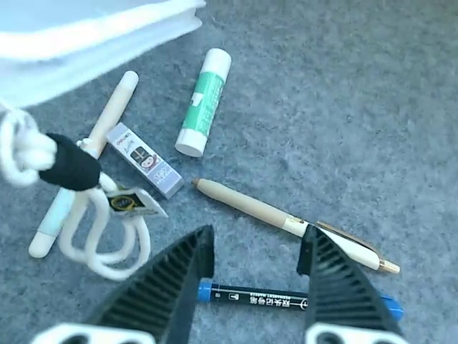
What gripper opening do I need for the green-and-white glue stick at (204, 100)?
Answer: Roughly 2.0 cm.
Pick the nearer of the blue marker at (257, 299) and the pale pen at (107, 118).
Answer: The blue marker.
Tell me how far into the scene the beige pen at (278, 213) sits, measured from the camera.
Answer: Roughly 21.1 cm.
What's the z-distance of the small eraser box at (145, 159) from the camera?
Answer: Roughly 21.5 cm.
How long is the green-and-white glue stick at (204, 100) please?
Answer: Roughly 8.5 cm.
